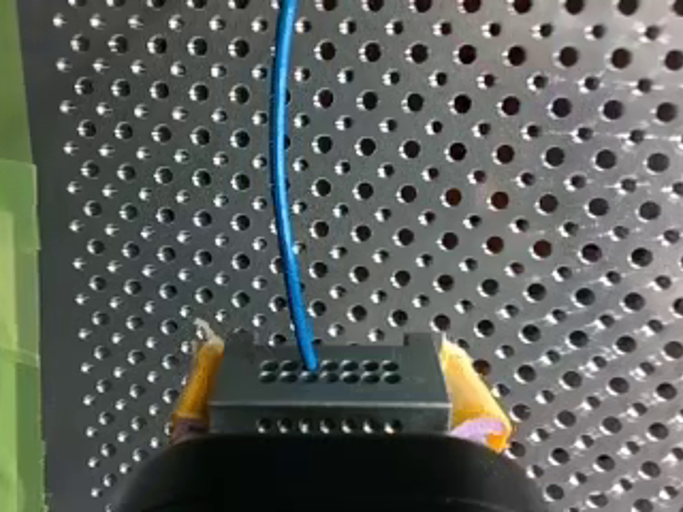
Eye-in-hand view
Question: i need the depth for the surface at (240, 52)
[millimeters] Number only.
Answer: 298

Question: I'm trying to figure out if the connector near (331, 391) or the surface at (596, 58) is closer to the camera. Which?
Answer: connector near (331, 391)

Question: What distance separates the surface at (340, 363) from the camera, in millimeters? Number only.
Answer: 113

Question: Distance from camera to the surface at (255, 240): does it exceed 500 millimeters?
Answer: No.

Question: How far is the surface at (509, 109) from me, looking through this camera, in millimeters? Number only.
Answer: 281

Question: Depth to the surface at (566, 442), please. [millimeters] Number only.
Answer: 308

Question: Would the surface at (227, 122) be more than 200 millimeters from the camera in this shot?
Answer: Yes.

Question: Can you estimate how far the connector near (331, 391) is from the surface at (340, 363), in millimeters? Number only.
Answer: 8

